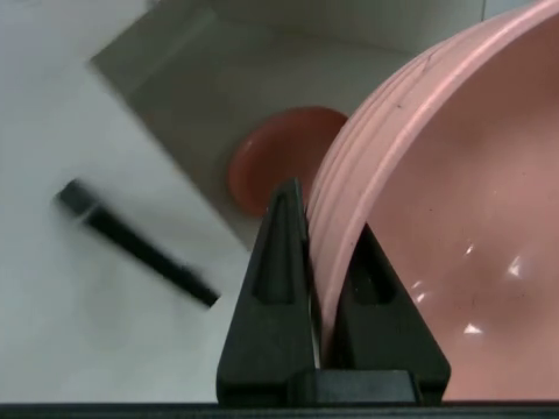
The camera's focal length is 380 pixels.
**Question:** Give me the depth of the pink bowl at <495, 233>.
A) 21.7 cm B) 15.5 cm
**Answer:** B)

**Question:** Distance, the spot at pixel <176, 144> to the pink bowl at <495, 233>?
A) 50.4 cm B) 71.1 cm C) 142.0 cm D) 100.5 cm
**Answer:** A)

**Question:** Distance of the spot at pixel <6, 364> from the lens?
A) 10.2 cm B) 27.0 cm C) 16.6 cm D) 44.1 cm
**Answer:** C)

**Question:** As seen in the photo, which lies farther from the camera: the spot at pixel <252, 82> or the spot at pixel <30, 201>?
A) the spot at pixel <30, 201> B) the spot at pixel <252, 82>
**Answer:** B)

